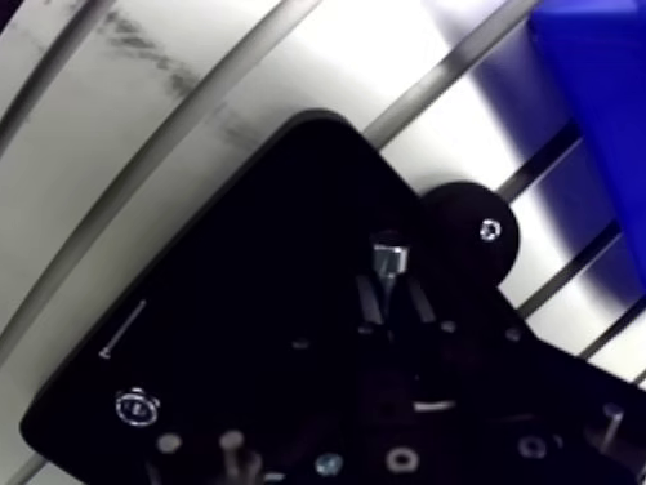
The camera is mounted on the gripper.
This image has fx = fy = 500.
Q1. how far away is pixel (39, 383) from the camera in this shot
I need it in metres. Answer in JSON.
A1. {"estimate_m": 0.195}

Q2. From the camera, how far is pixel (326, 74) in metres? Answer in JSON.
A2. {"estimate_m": 0.154}

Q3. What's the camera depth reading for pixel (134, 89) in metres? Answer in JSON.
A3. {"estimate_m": 0.150}

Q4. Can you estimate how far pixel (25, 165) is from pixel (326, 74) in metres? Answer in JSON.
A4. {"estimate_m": 0.113}

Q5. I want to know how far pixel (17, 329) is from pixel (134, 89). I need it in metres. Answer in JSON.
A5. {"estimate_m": 0.123}

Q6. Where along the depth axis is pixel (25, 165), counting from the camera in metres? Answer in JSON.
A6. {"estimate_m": 0.156}

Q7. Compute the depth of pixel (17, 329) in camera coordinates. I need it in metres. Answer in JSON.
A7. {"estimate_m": 0.189}

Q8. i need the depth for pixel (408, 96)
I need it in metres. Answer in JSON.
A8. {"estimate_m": 0.163}

